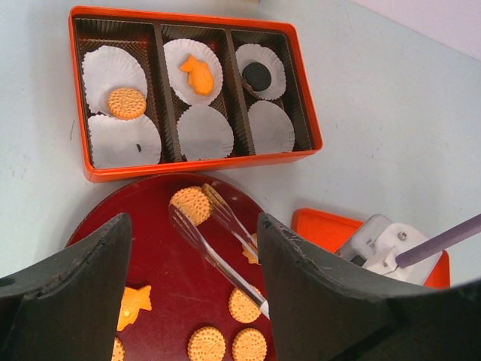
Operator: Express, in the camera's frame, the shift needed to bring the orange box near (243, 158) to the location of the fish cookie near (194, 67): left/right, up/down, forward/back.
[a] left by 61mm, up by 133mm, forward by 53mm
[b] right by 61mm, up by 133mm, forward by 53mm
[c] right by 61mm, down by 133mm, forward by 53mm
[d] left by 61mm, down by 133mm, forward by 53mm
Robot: [a]
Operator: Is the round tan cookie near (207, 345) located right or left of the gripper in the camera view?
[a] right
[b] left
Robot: [a]
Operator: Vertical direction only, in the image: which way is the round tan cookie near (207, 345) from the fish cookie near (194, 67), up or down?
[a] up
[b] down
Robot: [b]
